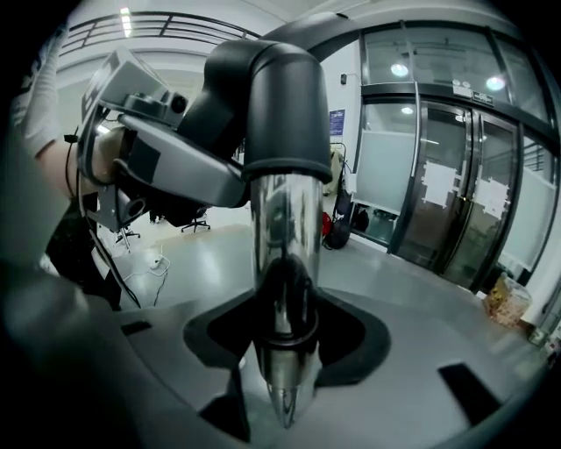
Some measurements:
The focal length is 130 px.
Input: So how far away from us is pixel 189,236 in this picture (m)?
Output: ~2.04 m.
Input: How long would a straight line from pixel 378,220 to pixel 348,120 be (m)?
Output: ~1.73 m.
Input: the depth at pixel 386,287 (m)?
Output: ~1.19 m.
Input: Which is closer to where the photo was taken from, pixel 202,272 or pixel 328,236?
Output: Pixel 202,272.
